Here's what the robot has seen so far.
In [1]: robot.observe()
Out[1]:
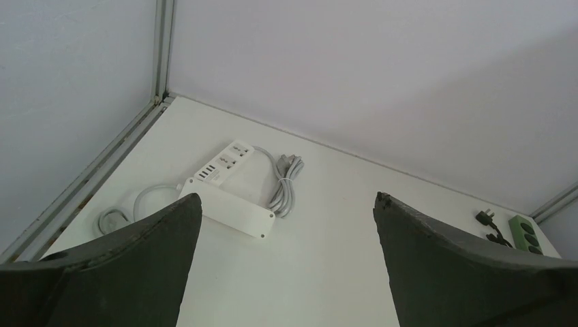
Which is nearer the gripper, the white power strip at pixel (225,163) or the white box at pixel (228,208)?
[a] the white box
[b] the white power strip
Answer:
[a] the white box
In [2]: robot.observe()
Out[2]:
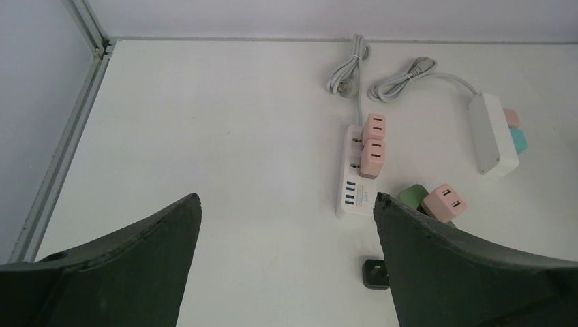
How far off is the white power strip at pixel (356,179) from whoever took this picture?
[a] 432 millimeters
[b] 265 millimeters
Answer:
[a] 432 millimeters
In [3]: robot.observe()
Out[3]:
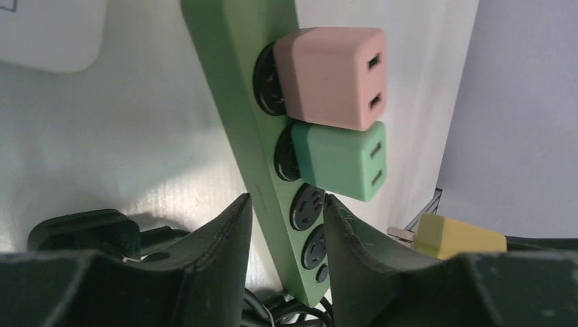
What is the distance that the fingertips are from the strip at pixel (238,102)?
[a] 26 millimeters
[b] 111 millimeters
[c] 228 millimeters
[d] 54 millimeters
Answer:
[d] 54 millimeters
